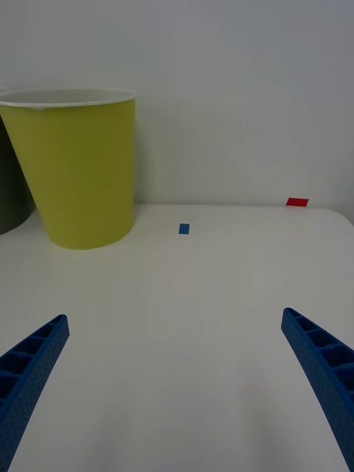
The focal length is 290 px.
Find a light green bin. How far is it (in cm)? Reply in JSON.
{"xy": [80, 173], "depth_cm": 41.6}
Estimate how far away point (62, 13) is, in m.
0.459
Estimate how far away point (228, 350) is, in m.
0.327
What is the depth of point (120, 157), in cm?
44.6
